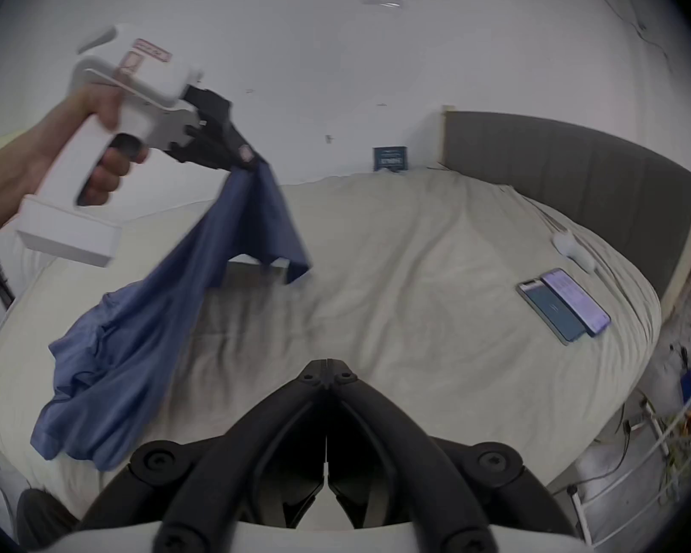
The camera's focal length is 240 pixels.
Query: Camera-to-point 309,155 range?
(A) 69.2 centimetres
(B) 103.7 centimetres
(C) 46.1 centimetres
Result: B
Query: Which is nearer to us in this shot, point 340,201 or point 406,80?
(A) point 340,201
(B) point 406,80
Result: A
Query: I want to know how far point 122,201 is from the camera.
(A) 41.5 centimetres
(B) 89.5 centimetres
(C) 193.0 centimetres
(D) 416.1 centimetres
Result: B
Query: What's farther from the viewpoint: point 389,427 or point 414,54?
(A) point 414,54
(B) point 389,427
Result: A
Query: Between point 414,54 and point 389,427, how far is it?
(A) 741.9 centimetres
(B) 138.9 centimetres
(C) 424.5 centimetres
(D) 242.9 centimetres
Result: B
Query: Check: point 251,118 nearer than 66 centimetres to camera?
(A) Yes
(B) No
Result: B
